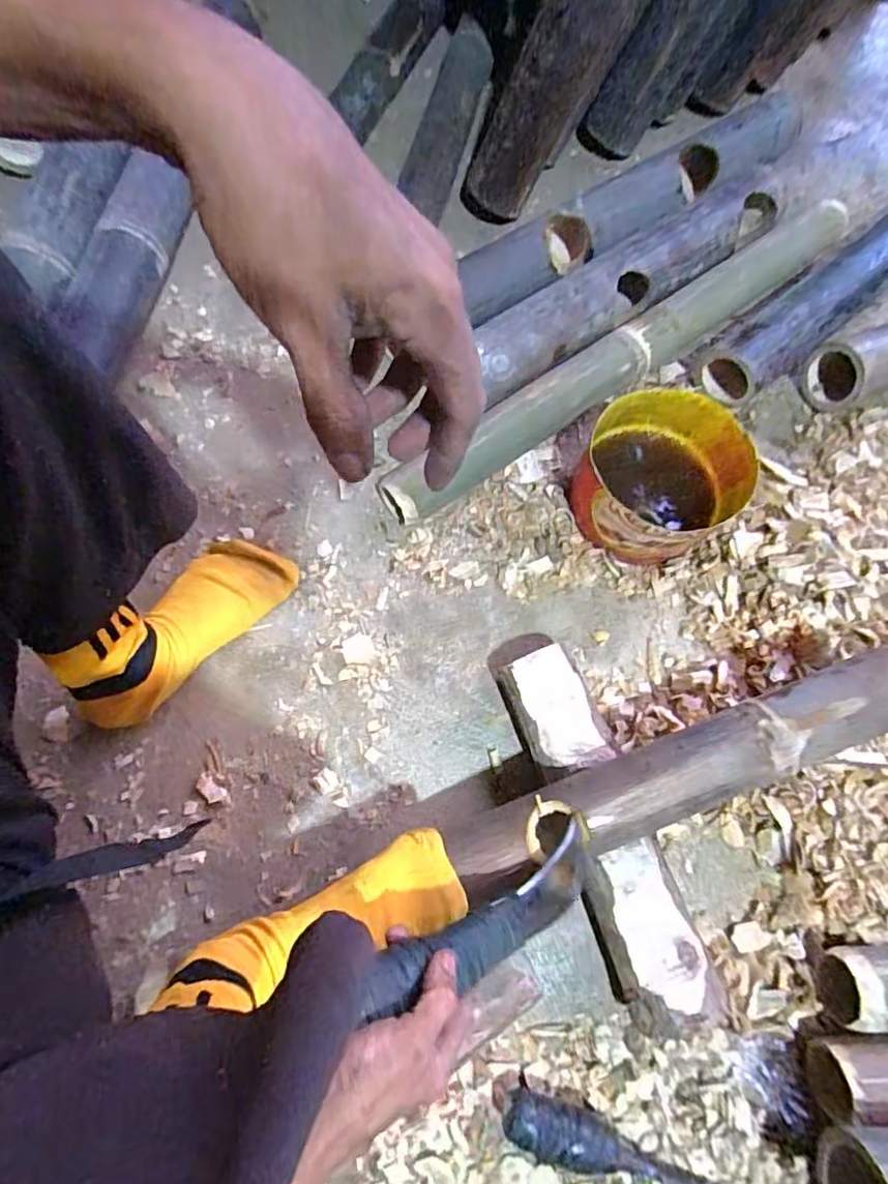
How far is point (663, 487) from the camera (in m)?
0.552
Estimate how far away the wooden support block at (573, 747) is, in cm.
52.0
